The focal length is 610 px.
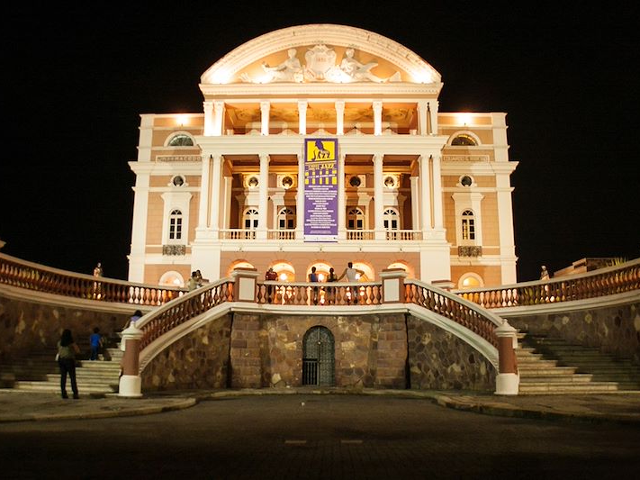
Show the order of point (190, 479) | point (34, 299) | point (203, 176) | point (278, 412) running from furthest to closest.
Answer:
1. point (203, 176)
2. point (34, 299)
3. point (278, 412)
4. point (190, 479)

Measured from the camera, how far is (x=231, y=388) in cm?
1810

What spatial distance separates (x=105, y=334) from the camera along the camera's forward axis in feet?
63.9

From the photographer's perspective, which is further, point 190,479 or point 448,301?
point 448,301

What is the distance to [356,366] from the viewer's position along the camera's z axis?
19.2 m

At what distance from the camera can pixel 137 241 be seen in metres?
37.4

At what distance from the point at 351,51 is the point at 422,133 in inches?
254

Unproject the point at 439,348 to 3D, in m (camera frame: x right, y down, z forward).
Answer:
(3.45, 3.14, 17.74)

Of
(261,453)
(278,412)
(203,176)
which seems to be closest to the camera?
(261,453)

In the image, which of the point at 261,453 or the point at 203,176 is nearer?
the point at 261,453

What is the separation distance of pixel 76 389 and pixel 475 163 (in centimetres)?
3123

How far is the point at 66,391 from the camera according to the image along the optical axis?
1336 cm

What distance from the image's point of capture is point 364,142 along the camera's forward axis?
34628mm

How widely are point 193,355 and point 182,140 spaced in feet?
80.5

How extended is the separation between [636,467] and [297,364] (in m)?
13.9

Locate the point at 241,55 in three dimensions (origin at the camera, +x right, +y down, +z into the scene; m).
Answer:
(-4.58, -10.78, 35.69)

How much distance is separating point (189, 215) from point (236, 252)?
21.7 ft

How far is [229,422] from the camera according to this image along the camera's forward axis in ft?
32.4

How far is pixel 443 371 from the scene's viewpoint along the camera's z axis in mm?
17538

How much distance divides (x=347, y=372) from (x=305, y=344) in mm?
1649

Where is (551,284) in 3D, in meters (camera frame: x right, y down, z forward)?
(7.14, 1.36, 19.07)

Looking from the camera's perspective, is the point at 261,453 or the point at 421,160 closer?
the point at 261,453

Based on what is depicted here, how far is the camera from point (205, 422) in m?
9.82
